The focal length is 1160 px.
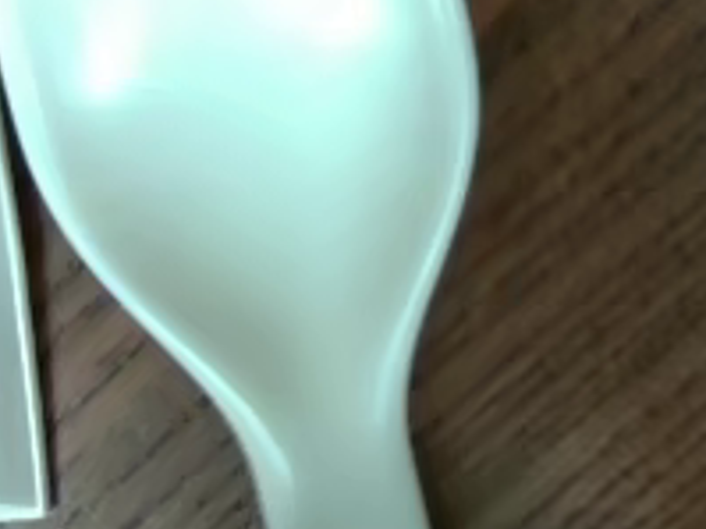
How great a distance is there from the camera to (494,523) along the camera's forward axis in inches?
4.03

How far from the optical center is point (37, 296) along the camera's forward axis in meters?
0.100

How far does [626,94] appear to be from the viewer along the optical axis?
91 millimetres

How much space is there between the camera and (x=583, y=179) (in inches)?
3.68

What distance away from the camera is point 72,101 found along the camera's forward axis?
0.297 ft

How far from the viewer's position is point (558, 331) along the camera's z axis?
0.319 ft

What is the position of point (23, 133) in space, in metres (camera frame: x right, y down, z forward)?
(-0.025, -0.010, 0.092)

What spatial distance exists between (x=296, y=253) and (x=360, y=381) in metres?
0.012

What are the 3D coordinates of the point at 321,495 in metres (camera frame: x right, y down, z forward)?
(-0.002, 0.020, 0.099)

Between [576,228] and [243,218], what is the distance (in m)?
0.027

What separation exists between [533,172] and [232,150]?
2.4cm

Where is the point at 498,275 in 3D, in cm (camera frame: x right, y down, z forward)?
(1.3, 0.1, 9.6)

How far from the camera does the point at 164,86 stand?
0.089 meters

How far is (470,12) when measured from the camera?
0.298 feet

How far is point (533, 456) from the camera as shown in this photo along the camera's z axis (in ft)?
0.330
